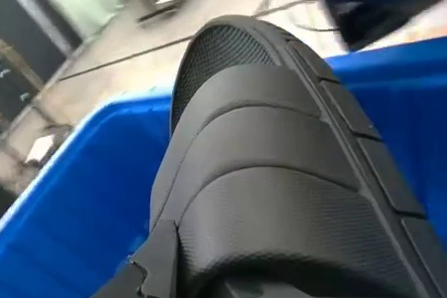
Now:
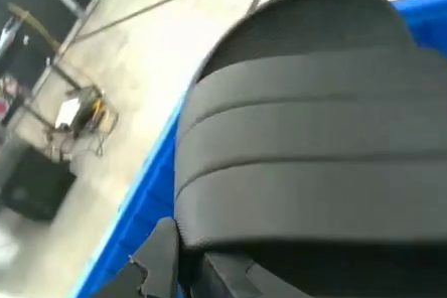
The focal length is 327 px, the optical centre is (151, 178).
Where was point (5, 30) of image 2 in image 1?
out of view
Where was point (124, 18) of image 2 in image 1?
[112, 62]
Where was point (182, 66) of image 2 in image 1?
hidden
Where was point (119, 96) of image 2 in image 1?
hidden
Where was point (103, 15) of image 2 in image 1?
[92, 58]
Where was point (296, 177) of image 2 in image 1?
moved
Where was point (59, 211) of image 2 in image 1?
hidden
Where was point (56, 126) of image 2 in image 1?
[26, 161]
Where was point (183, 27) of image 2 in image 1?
[163, 77]
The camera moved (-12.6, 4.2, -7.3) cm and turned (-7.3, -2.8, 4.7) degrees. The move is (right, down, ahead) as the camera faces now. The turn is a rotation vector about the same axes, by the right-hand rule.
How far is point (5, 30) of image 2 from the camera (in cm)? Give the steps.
Same point in image 1: out of view, so can't triangulate
Estimated depth: about 273.6 cm
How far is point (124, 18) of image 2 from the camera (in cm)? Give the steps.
Same point in image 1: (112, 62)
Lens distortion: small
Corrected for the turn = (112, 62) rotated by (7.3, 2.8, -4.7) degrees = (115, 17)
Shift in x = 115 - 124 = -9 px, too small to triangulate
Estimated depth: about 405.3 cm
